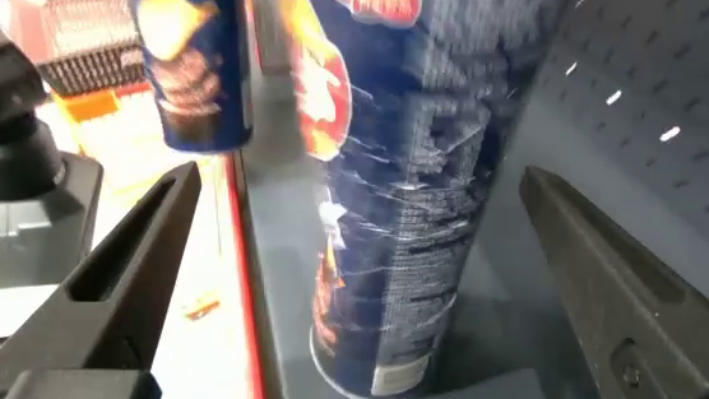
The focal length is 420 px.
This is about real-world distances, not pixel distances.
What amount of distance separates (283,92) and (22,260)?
30.6 cm

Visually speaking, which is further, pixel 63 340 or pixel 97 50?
pixel 97 50

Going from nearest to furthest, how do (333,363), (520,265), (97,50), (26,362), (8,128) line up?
(26,362) → (333,363) → (520,265) → (8,128) → (97,50)

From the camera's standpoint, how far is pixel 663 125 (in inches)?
12.09

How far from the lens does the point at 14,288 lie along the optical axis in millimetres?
373

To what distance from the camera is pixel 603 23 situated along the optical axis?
34.4cm

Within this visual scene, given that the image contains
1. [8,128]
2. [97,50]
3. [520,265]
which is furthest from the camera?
[97,50]

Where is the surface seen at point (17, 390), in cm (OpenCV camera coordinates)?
(-4.8, 2.7, 5.8)

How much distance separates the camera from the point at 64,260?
1.331 feet

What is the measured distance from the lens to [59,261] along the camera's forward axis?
40.3 centimetres

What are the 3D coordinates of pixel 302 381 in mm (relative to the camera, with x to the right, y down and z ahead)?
(-27, 95, 218)

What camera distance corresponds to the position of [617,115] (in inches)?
13.34

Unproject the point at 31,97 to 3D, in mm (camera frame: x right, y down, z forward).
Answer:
(-320, -101, 394)

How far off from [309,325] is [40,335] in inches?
7.24

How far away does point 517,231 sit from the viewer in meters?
0.299

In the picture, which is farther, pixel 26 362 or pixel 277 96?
pixel 277 96

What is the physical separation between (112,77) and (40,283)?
0.389 metres

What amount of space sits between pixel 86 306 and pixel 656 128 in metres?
0.366

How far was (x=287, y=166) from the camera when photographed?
1.092 feet

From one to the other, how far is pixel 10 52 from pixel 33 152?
10.0 centimetres

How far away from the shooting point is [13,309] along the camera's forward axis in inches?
14.17

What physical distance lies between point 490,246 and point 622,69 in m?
0.184

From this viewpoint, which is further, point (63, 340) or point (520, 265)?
point (520, 265)
